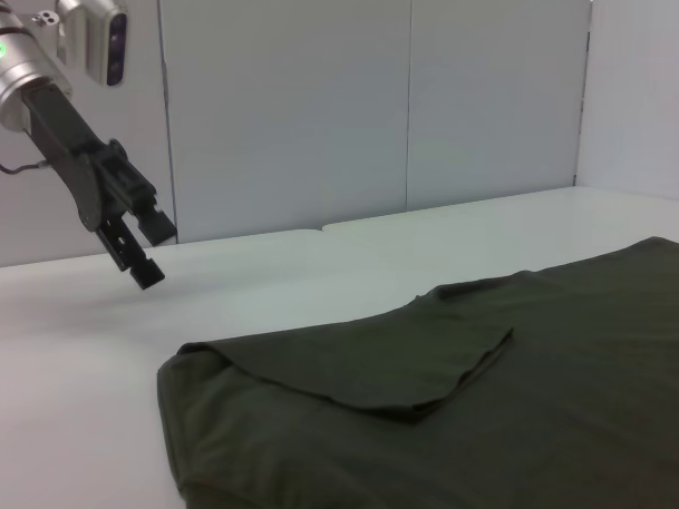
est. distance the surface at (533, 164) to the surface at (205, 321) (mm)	822
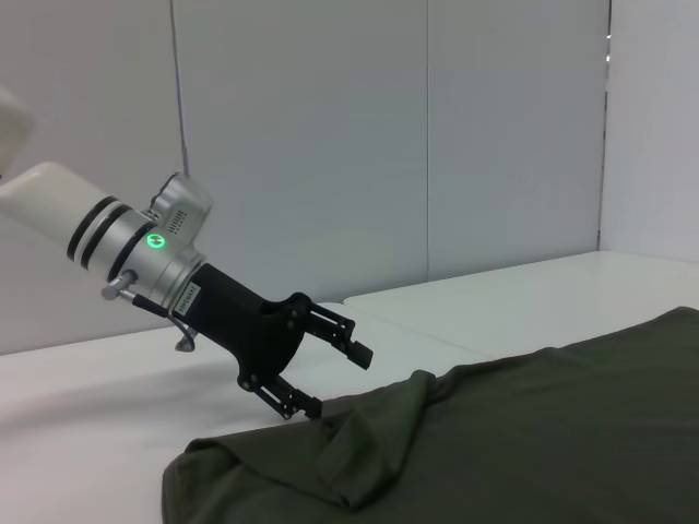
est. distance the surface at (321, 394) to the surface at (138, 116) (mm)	423
